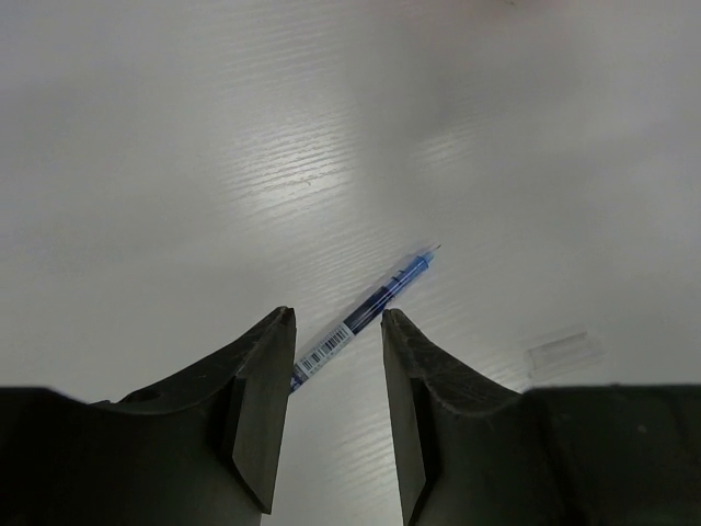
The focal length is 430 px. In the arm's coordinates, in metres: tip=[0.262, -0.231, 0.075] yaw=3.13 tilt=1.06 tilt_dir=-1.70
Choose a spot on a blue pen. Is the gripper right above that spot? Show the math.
Blue pen: pixel (308, 366)
Where the gripper would land: (315, 322)
Error right in the picture ≈ -0.004 m
Error up in the picture ≈ -0.020 m
Picture right, in the arm's axes = (cos(yaw), sin(yaw)) = (cos(3.13), sin(3.13)) = (-1.000, 0.012)
Picture up, in the arm's axes = (-sin(yaw), cos(yaw)) = (-0.012, -1.000)
Move = error right × picture right + error up × picture up = -0.004 × (-1.000, 0.012) + (-0.020) × (-0.012, -1.000) = (0.004, 0.020) m
New position = tip + move = (0.262, -0.231) + (0.004, 0.020) = (0.266, -0.211) m
Distance to move = √(0.004² + 0.020²) = 0.02040 m
Lined up (within 0.02 m)? 0.02040 ≥ 0.02, so no
